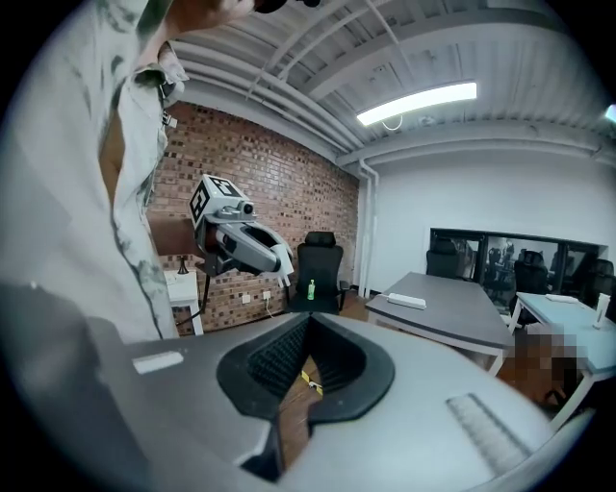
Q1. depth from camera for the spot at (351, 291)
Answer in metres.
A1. 2.790 metres

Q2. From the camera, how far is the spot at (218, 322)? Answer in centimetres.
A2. 126.2 centimetres

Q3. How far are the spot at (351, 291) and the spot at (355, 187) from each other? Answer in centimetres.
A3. 209.2 centimetres

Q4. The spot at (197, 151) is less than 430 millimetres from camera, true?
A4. No

